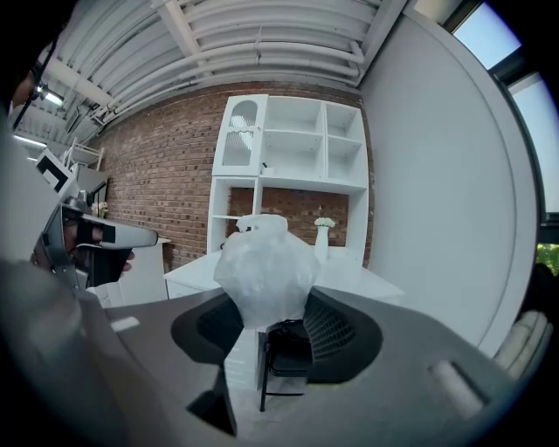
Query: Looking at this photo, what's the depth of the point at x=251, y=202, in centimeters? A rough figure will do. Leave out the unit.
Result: 106
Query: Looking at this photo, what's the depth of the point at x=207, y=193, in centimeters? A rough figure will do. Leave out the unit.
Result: 106
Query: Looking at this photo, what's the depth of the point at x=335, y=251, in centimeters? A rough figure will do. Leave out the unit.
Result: 97
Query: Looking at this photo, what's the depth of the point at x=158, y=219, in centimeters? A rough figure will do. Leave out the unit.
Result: 107
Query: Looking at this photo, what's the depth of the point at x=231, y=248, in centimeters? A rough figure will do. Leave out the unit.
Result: 8
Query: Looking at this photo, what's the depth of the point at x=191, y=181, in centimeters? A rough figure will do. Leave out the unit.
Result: 106
